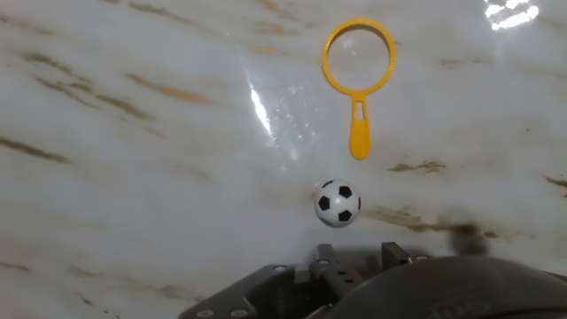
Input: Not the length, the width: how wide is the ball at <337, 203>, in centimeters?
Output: Around 3.6cm, I'd say.
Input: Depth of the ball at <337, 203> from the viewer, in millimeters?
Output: 294mm.
